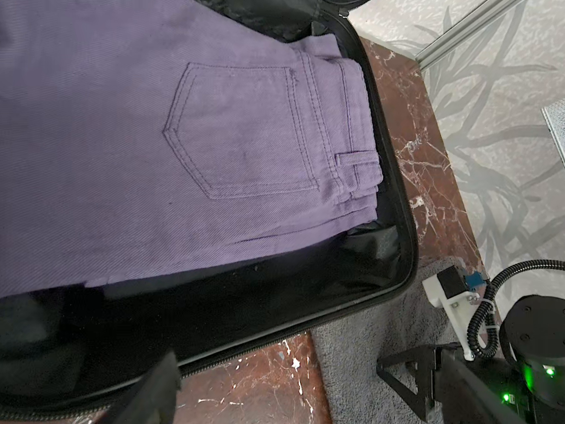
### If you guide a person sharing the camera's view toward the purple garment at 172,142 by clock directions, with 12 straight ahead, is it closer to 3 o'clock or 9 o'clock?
9 o'clock

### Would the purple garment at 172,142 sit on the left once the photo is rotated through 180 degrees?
No

